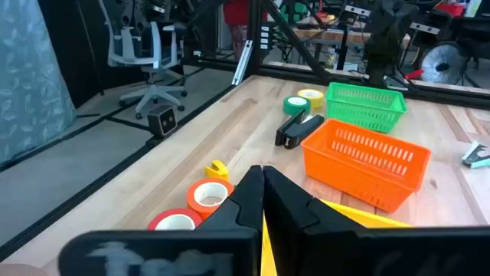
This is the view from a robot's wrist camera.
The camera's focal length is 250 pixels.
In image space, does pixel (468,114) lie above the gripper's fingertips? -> yes
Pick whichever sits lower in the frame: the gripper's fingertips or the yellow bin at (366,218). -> the yellow bin at (366,218)
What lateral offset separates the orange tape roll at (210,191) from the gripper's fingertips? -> left by 2.2 inches
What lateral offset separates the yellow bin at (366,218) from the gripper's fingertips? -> right by 4.3 inches
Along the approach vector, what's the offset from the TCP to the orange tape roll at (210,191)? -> approximately 7.7 inches
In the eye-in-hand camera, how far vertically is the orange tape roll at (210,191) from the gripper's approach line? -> down by 5.2 inches
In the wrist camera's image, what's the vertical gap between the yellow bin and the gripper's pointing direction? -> down by 4.2 inches
